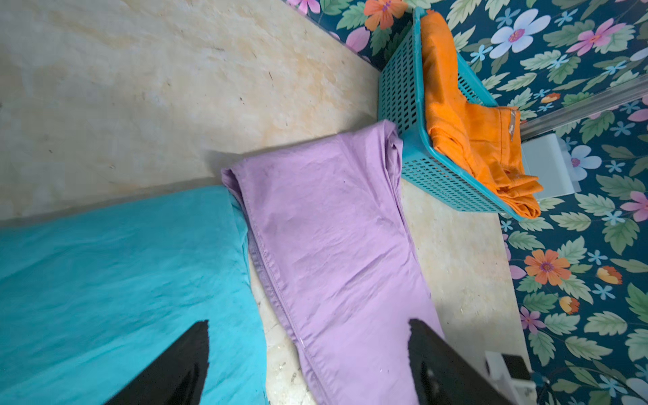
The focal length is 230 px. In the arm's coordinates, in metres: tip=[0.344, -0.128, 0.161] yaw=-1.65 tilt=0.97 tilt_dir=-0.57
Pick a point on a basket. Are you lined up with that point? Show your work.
Basket: pixel (430, 170)
Spot straight below the gripper: (234, 310)
Error right in the image ≈ 0.268 m
Error up in the image ≈ 0.177 m
Image right, in the arm's axes = (cos(yaw), sin(yaw)) = (cos(-1.65), sin(-1.65)) = (-0.079, -0.997)
Image up, in the arm's axes = (-sin(yaw), cos(yaw)) = (0.997, -0.079)
Move = error right × image right + error up × image up = 0.268 × (-0.079, -0.997) + 0.177 × (0.997, -0.079) = (0.155, -0.281) m
Target = tip + move = (0.344, -0.128) + (0.155, -0.281) = (0.499, -0.409) m
Distance to move = √(0.155² + (-0.281)²) = 0.321 m
Lined up (within 0.02 m)? 0.321 ≥ 0.02, so no
